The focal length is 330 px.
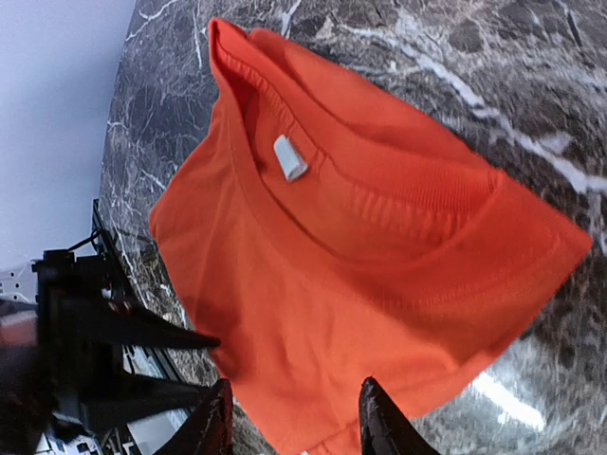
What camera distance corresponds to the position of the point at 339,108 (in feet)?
0.48

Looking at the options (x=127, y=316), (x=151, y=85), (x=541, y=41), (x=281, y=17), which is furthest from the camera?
(x=151, y=85)

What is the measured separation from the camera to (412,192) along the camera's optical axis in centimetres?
12.1

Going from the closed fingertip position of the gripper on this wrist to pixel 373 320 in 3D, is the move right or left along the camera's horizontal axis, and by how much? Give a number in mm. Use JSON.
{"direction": "right", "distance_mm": 32}

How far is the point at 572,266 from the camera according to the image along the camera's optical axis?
0.09 m

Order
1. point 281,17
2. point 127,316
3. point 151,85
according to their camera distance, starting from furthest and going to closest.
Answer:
point 151,85, point 281,17, point 127,316

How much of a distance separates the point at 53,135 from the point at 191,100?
0.43 m

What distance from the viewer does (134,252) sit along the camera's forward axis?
1.376 feet

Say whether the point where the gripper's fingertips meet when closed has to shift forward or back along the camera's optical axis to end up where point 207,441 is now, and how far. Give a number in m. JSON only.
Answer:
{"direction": "back", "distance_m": 0.030}

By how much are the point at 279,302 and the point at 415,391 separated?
0.270ft

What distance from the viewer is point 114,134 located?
491 mm

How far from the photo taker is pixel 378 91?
0.451ft

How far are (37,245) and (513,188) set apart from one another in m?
0.82

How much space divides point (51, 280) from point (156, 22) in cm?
38.4

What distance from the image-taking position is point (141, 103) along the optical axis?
15.10 inches

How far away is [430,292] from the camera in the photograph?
0.12 m

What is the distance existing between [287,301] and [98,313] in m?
0.10

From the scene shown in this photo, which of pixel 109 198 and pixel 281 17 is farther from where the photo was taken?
pixel 109 198

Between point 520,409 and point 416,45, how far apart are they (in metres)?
0.17

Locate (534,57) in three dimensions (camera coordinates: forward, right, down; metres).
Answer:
(0.093, 0.096, -0.068)

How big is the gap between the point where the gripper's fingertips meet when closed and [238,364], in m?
0.10

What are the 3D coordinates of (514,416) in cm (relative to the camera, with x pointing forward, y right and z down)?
(10.4, 9.7, 8.3)

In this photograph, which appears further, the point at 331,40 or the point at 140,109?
the point at 140,109

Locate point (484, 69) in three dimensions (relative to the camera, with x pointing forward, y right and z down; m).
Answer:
(0.109, 0.079, -0.066)

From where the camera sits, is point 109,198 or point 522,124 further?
point 109,198

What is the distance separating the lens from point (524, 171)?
10.3cm

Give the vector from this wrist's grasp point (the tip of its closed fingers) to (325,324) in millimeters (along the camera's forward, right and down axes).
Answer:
(54, 14, -7)
